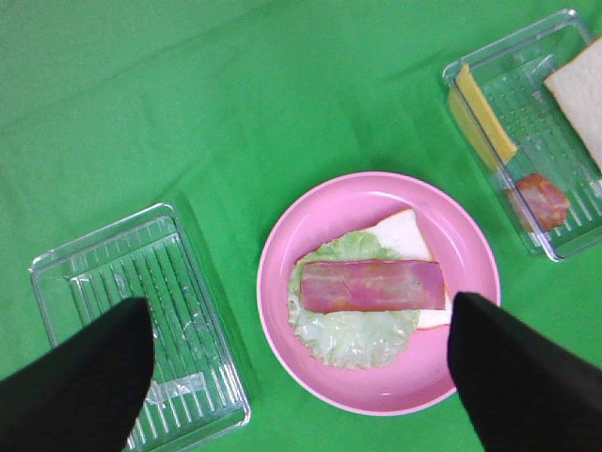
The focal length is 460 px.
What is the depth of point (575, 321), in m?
0.426
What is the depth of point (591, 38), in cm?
43.9
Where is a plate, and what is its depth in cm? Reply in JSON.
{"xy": [348, 202], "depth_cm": 44.2}
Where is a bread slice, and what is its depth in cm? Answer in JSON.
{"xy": [576, 85], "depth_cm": 43.3}
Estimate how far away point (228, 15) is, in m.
0.505
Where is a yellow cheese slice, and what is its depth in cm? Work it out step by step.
Location: (473, 96)
Opposite edges: (456, 83), (504, 163)
Apparent size = √((504 - 456)² + (163 - 83)²) = 93 px
Actual size ≈ 8.4 cm
Distance from the camera = focal length · actual size / apparent size = 460 · 8.4 / 93 = 41.5 cm
